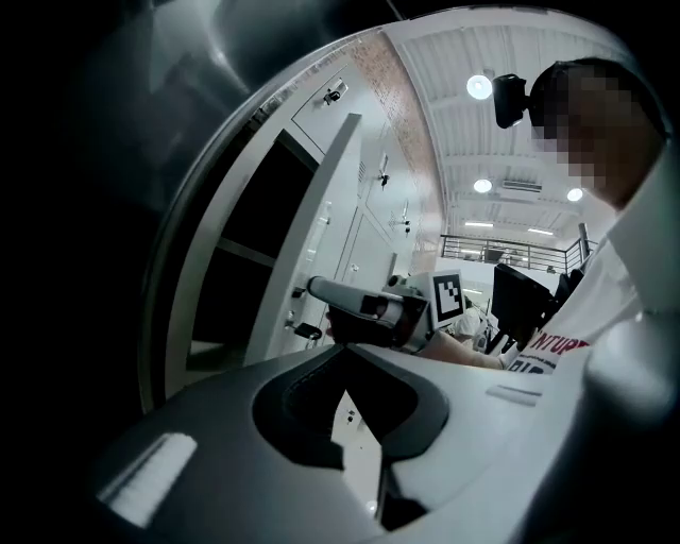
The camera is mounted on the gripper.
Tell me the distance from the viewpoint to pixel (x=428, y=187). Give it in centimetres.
around 287.4 centimetres

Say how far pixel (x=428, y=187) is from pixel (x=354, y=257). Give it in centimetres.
around 347.4 centimetres

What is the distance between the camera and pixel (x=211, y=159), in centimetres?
around 15.3 centimetres

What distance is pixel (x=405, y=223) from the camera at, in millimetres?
around 725 millimetres

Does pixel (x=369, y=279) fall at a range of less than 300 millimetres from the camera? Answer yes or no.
no

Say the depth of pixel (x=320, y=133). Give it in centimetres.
around 27.8 centimetres

